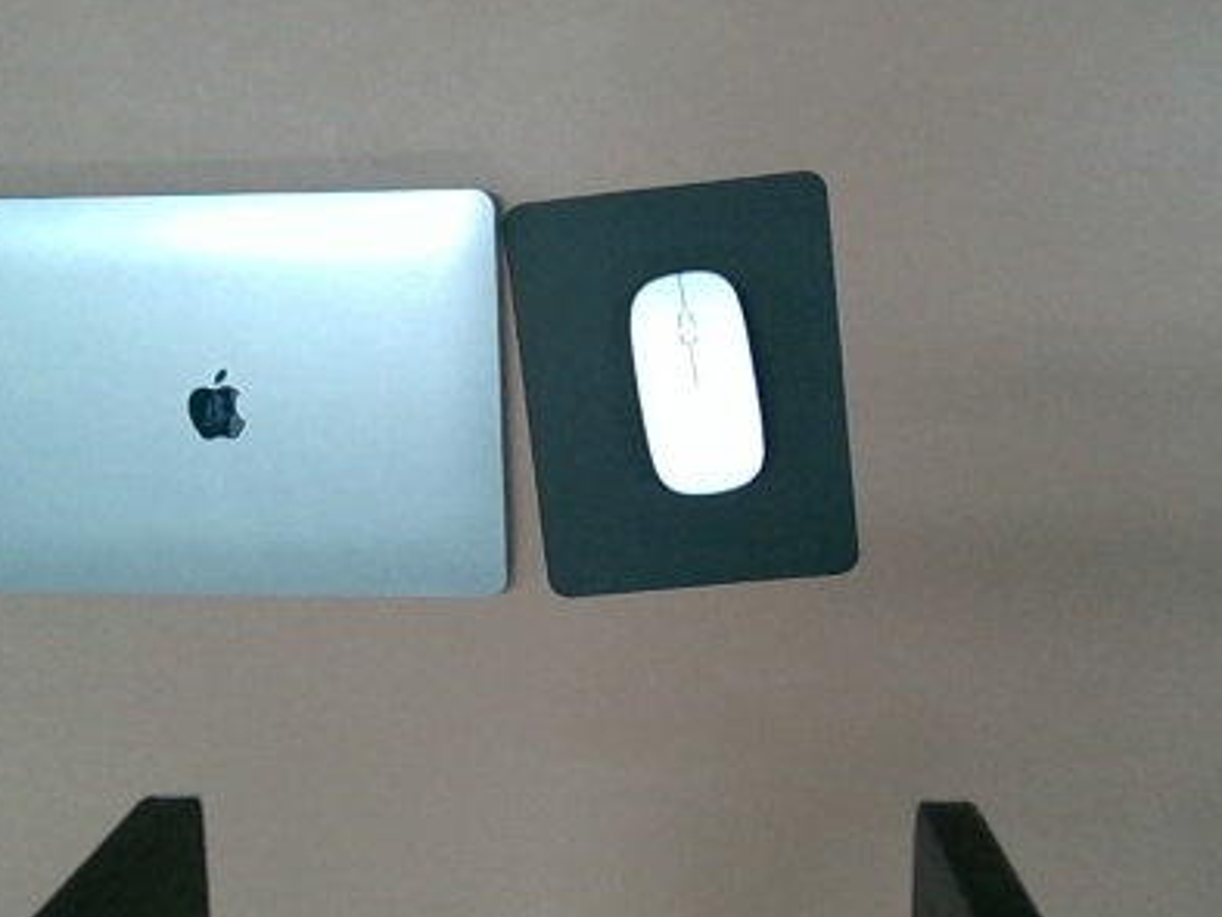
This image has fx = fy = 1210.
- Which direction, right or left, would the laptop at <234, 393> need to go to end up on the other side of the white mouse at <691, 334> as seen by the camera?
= right
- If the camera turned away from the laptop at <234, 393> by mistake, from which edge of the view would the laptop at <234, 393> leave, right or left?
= left
